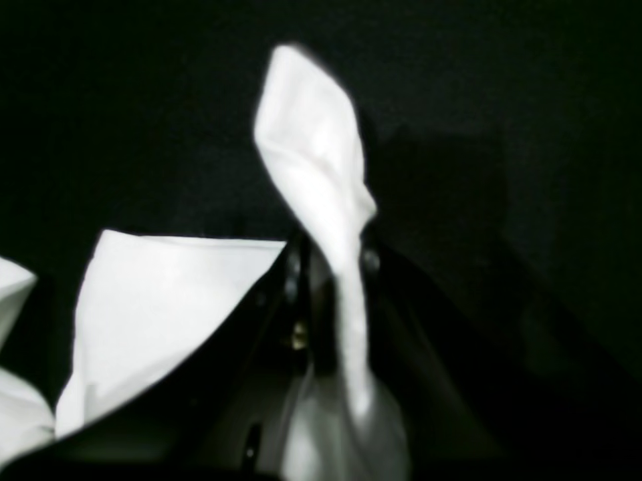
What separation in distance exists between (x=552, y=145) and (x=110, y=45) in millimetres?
145

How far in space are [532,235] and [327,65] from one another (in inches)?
3.29

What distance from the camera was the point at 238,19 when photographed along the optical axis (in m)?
0.120

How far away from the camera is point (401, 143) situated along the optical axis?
0.114 m

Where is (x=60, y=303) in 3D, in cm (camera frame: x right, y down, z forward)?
(-7.9, 1.9, 11.6)

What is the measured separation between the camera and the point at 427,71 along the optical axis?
0.114 m

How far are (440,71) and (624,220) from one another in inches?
2.90

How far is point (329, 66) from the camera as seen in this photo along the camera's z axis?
117 mm

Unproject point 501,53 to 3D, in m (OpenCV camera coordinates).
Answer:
(0.058, -0.060, 0.114)

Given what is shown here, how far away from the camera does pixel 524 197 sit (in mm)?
110

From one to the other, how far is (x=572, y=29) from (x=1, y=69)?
0.612ft

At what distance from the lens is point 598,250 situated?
0.354 ft

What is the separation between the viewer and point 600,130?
11.0cm

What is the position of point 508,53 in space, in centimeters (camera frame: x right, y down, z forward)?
(6.0, -6.0, 11.4)

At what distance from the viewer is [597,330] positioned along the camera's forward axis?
10.6 cm

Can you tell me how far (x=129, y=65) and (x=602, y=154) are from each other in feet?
0.503

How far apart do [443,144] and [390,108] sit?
0.020m

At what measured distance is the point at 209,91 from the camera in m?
0.119
